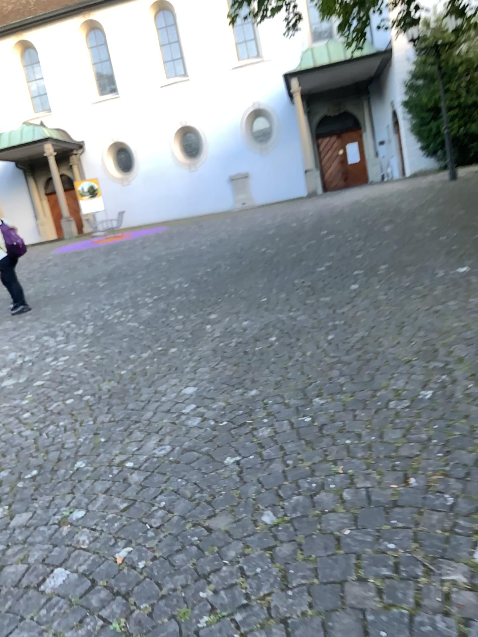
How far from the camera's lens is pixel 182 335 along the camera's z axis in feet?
14.8

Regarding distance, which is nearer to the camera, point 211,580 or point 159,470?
point 211,580

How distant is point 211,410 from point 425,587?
5.30 ft

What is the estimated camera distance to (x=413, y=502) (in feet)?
6.06

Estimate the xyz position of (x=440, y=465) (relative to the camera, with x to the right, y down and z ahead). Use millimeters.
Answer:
(762, 578, 2012)

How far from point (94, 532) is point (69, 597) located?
0.33 m

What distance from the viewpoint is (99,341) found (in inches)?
193

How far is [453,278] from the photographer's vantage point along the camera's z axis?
445 centimetres

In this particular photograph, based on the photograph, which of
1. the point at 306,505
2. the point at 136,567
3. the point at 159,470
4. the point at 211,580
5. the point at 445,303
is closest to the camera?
the point at 211,580

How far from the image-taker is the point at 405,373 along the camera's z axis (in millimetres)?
2852

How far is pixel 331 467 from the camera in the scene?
2158mm

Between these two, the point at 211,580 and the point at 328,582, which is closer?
the point at 328,582

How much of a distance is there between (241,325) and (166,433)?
176 centimetres

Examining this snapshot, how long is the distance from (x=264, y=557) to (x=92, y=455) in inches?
51.2

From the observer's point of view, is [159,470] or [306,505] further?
[159,470]

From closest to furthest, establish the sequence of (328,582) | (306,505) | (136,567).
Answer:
(328,582) < (136,567) < (306,505)

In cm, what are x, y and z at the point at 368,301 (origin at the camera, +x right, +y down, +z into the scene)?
(106, -8, 436)

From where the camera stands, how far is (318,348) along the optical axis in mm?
3539

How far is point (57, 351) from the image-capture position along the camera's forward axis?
4.95m

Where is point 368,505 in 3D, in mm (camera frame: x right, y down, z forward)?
(460, 683, 1888)

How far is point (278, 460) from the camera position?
2303 millimetres

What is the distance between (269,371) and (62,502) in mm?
1452

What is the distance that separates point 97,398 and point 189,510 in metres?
1.62
